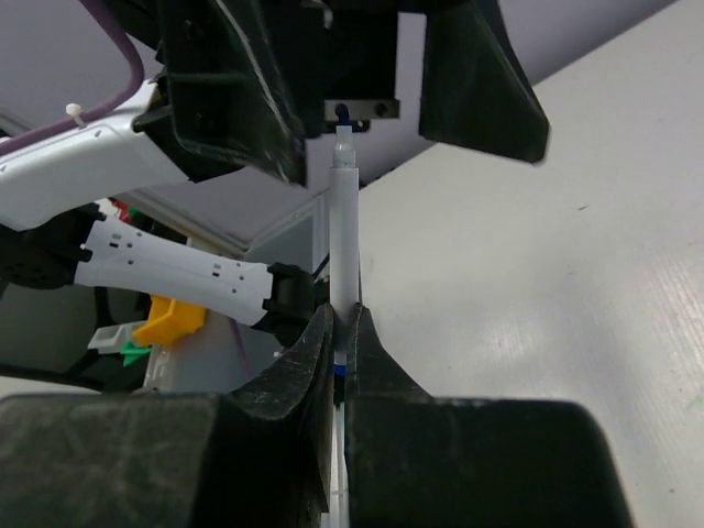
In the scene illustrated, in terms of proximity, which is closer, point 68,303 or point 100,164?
point 100,164

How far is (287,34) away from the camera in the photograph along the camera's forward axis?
12.4 centimetres

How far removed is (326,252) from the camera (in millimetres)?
722

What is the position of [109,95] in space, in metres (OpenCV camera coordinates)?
(-0.358, -0.238, 0.611)

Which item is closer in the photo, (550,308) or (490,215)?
(550,308)

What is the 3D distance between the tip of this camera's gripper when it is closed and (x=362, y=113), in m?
0.096

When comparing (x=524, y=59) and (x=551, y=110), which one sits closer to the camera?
(x=551, y=110)

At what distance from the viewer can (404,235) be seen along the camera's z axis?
24.90 inches

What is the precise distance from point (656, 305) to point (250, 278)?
0.413m

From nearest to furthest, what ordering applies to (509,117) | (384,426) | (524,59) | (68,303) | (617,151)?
(384,426), (509,117), (617,151), (524,59), (68,303)

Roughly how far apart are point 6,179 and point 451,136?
33.8 centimetres

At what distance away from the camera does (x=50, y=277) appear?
0.404 metres

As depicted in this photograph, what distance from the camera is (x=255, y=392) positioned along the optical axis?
0.257 ft

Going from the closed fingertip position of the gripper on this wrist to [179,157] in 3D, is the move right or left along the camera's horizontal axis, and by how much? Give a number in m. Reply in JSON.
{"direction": "left", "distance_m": 0.118}

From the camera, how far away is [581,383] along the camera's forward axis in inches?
15.85

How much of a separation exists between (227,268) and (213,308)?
0.048m

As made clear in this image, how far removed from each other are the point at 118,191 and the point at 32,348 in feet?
3.997

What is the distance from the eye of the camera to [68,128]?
31.6cm

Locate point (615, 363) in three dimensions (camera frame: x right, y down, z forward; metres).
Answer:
(0.233, 0.093, 0.391)

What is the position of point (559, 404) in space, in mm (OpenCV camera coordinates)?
(16, 12, 35)

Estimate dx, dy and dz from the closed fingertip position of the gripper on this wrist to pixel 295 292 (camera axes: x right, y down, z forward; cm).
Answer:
(-7.4, 1.8, 37.7)

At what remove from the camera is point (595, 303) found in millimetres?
425

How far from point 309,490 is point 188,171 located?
28.2 centimetres

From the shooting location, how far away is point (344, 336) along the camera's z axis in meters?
0.115

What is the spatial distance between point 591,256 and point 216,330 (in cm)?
66.4

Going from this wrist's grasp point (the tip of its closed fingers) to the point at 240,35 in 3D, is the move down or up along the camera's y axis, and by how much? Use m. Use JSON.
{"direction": "up", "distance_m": 0.083}

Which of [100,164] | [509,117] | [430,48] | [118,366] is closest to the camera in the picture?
[509,117]
